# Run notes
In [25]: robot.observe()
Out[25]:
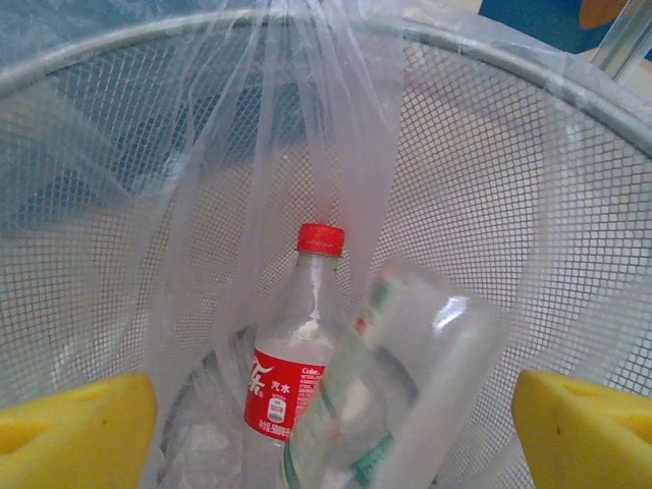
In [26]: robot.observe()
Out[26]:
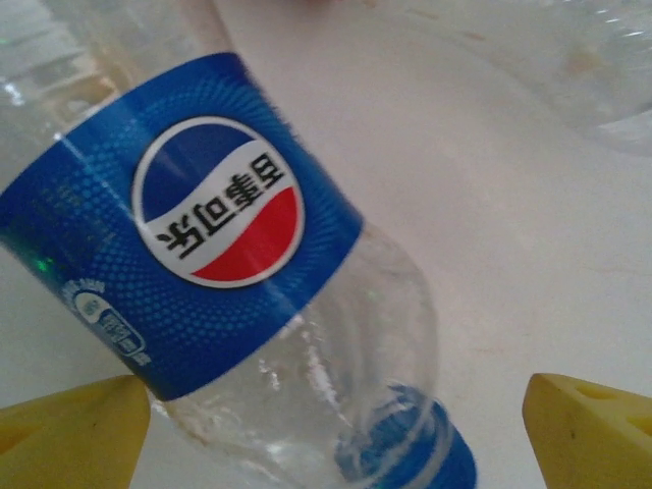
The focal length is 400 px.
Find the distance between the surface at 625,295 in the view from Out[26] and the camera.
Around 6.6in.

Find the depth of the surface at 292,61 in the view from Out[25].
Around 7.1in.

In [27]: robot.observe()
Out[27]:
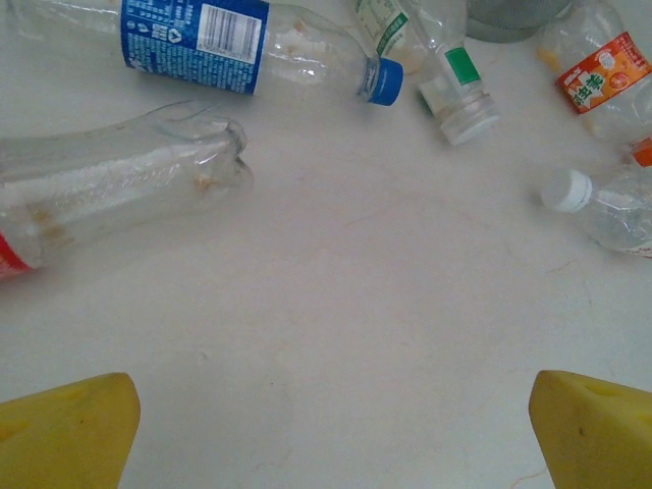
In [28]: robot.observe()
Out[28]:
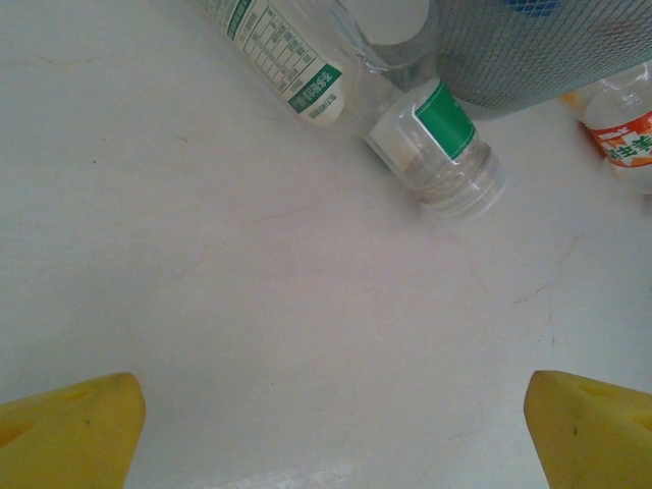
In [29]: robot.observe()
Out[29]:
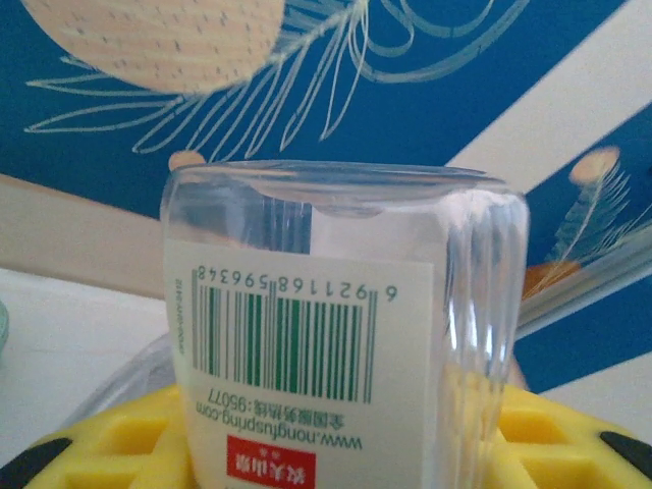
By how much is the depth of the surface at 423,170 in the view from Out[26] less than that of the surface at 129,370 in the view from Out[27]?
3.0in.

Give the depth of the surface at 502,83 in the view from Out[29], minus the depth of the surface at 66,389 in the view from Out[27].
10.7in.

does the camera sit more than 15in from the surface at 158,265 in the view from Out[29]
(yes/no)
Yes.

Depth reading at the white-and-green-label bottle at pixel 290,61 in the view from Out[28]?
Around 5.8in.

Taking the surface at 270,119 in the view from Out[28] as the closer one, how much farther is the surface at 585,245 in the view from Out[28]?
Around 4.1in.

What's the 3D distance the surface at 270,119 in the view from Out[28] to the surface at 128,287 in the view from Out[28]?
Around 3.7in.

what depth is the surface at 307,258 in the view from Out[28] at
Around 7.2in.

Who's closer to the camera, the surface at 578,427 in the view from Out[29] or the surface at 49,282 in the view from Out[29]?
The surface at 578,427 in the view from Out[29].

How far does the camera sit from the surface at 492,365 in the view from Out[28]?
Around 9.0in.

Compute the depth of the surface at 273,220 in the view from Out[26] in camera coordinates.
Around 2.5in.

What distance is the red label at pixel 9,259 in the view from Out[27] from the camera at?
Around 6.5in.

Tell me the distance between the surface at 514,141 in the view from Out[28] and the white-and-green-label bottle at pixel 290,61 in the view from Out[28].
Around 7.0in.

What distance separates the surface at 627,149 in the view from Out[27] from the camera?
Around 14.5in.

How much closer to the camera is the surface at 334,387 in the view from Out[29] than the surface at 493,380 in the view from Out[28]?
7.0in.

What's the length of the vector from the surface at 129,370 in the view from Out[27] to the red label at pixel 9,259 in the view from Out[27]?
Around 3.2in.

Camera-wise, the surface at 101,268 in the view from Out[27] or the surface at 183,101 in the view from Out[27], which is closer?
The surface at 101,268 in the view from Out[27].

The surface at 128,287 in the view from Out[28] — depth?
Around 5.8in.

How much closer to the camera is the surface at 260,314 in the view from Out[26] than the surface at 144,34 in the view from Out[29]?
8.6in.

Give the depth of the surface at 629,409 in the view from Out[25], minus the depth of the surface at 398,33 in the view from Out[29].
-9.3in.

